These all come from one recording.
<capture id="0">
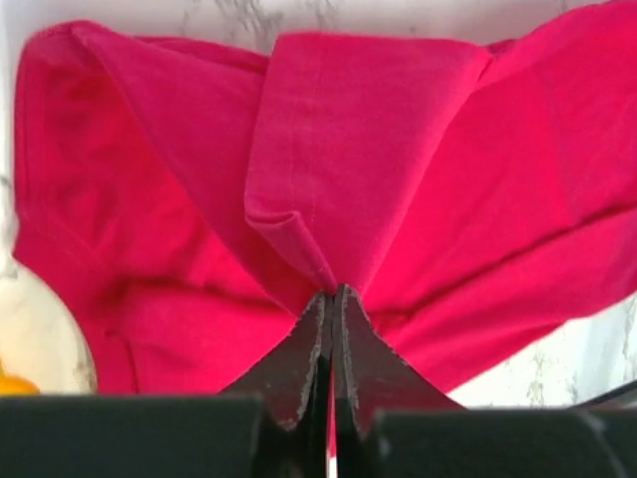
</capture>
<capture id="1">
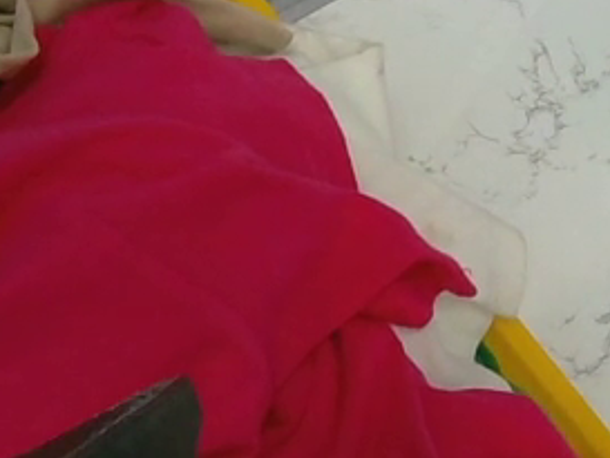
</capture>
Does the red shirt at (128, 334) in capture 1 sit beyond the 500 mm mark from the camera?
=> No.
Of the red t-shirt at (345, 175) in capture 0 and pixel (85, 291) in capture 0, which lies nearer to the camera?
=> red t-shirt at (345, 175) in capture 0
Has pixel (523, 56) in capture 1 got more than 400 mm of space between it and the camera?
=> Yes.
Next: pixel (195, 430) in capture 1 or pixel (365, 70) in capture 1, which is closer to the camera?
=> pixel (195, 430) in capture 1
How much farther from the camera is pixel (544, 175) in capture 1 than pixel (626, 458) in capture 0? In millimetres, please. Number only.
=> 423
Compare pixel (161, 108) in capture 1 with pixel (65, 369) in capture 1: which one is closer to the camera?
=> pixel (65, 369) in capture 1
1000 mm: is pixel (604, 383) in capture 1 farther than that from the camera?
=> No.
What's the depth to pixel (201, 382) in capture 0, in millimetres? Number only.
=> 321
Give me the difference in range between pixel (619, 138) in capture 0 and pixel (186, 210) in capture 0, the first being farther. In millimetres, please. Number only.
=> 186
